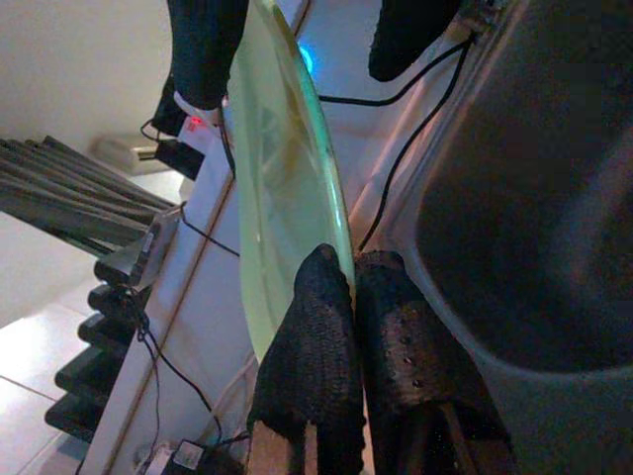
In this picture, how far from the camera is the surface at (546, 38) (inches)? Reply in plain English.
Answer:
The camera is separated from the surface at (546, 38) by 15.0 inches.
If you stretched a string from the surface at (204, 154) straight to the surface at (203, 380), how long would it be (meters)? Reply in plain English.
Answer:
The Euclidean distance from the surface at (204, 154) to the surface at (203, 380) measures 0.342 meters.
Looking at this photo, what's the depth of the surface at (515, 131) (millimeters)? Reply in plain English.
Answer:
From where the picture was taken, the surface at (515, 131) is about 401 millimeters away.
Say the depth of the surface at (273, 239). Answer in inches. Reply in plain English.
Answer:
The estimated depth of the surface at (273, 239) from the camera is 8.1 inches.
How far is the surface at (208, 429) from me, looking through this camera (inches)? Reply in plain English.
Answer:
The distance between the lens and the surface at (208, 429) is 24.9 inches.
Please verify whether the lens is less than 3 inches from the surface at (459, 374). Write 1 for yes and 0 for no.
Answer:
1
